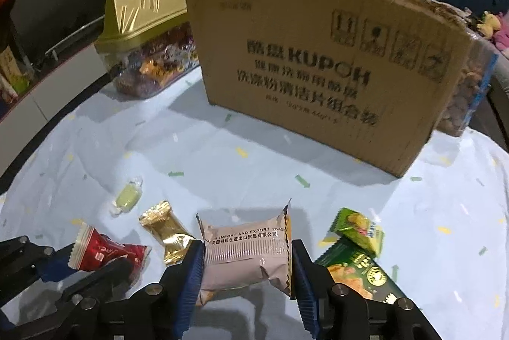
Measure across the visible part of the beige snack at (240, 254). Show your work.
Physical size ≈ 4.1 cm
Edge pixels: (204, 258), (291, 250)
Size in pixels = √((291 − 204)² + (258 − 250)²) = 87 px
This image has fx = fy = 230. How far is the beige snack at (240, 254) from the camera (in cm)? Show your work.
Depth = focal length × physical size ÷ size in pixels = 230 × 4.1 ÷ 87 = 10.8 cm
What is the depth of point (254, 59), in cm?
18.0
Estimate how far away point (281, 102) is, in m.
0.205
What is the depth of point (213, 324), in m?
0.134
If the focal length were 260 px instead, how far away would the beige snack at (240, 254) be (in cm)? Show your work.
Depth = focal length × physical size ÷ size in pixels = 260 × 4.1 ÷ 87 = 12.3 cm
